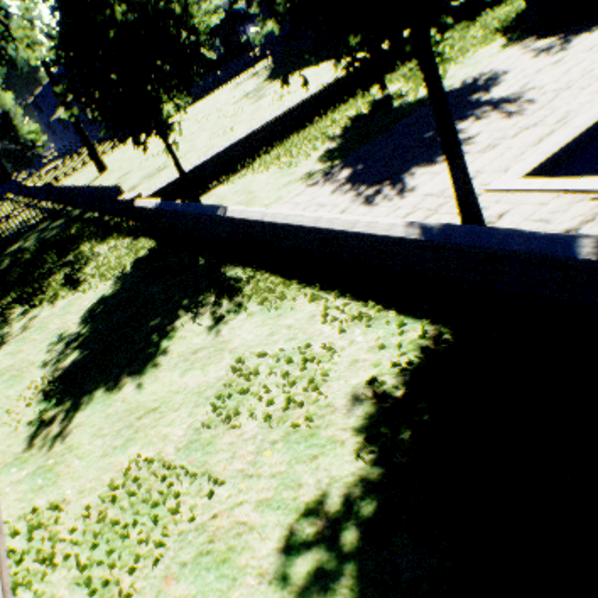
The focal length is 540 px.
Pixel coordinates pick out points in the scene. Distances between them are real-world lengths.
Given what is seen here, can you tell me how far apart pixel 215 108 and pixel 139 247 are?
23.3m

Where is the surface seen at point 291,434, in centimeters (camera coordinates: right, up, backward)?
(-10, -141, -560)

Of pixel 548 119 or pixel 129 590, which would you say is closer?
pixel 129 590

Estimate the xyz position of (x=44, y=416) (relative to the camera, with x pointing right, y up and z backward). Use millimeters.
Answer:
(-4067, -1874, -8015)

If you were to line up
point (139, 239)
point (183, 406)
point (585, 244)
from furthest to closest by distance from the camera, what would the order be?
point (139, 239), point (183, 406), point (585, 244)

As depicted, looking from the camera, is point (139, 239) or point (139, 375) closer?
point (139, 375)

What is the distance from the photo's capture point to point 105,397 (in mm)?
7783

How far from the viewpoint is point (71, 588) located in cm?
478

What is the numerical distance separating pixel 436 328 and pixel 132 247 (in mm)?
10176

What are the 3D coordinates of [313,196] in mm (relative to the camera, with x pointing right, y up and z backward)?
(224, 2157, -11862)

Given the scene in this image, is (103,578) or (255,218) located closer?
(103,578)

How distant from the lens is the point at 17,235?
80.4 feet

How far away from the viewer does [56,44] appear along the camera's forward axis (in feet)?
37.4

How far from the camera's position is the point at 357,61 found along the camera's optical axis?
6.58 metres

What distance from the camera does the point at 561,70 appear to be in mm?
12243

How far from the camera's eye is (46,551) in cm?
527

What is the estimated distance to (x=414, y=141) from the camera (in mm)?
12256

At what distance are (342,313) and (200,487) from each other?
3005 mm

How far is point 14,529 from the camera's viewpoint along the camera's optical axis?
5.70 m

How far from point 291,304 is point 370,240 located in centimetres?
152

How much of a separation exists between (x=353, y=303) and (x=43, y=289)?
35.7ft

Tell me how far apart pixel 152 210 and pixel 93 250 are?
10.6ft

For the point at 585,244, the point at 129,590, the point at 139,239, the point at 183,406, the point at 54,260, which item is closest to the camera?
the point at 129,590
